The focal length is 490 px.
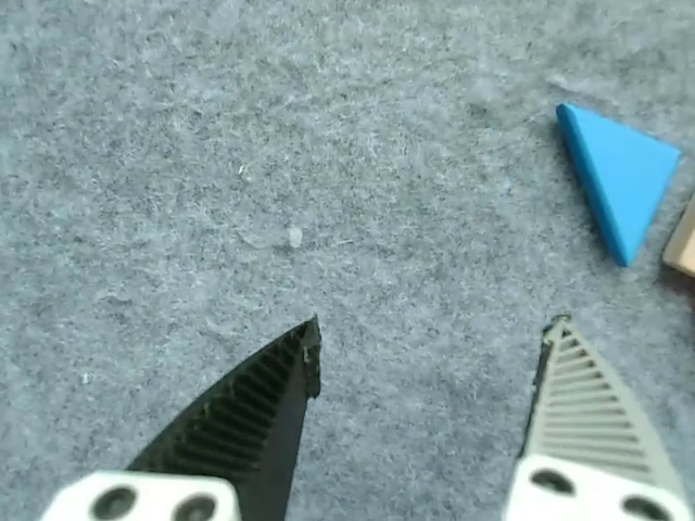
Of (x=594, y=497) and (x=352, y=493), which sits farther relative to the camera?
(x=352, y=493)

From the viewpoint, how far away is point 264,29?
0.144 metres

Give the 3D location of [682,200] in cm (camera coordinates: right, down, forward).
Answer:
(9.5, -1.7, 13.8)

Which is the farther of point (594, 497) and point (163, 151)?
point (163, 151)

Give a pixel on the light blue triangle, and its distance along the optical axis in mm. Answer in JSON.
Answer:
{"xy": [619, 173], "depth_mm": 131}

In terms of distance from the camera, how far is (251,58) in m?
0.144

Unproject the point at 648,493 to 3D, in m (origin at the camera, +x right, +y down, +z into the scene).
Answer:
(0.043, 0.033, 0.070)

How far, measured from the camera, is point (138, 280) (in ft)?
0.500

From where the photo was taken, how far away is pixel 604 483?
71 millimetres

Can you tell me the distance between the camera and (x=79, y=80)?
14.9 centimetres

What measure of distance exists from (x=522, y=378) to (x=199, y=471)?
0.101m

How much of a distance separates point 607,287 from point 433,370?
0.055m

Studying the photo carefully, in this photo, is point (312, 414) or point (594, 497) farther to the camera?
point (312, 414)

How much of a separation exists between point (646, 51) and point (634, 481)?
0.385 ft

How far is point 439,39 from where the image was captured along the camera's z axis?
0.460ft

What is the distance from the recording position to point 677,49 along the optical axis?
0.135 m

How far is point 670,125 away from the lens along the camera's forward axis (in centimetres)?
13.7

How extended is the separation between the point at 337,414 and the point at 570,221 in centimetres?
8.9
